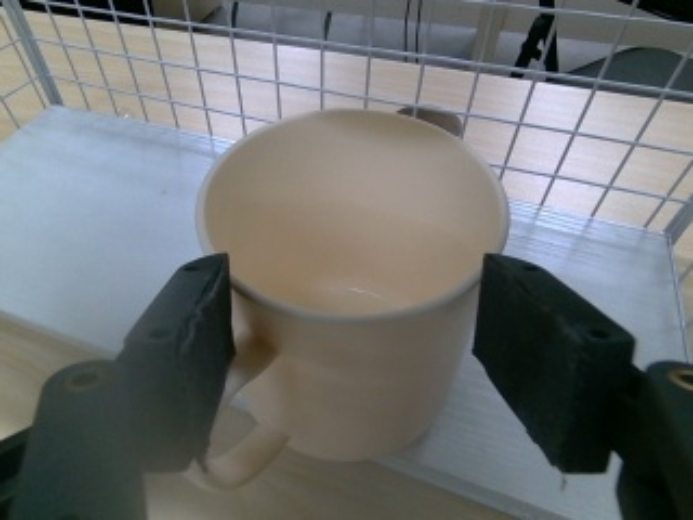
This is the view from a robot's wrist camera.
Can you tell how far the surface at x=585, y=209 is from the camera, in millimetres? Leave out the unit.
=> 272
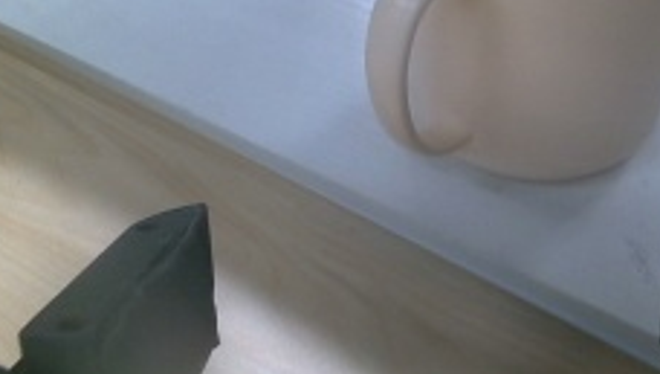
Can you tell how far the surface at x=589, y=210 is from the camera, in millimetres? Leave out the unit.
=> 184
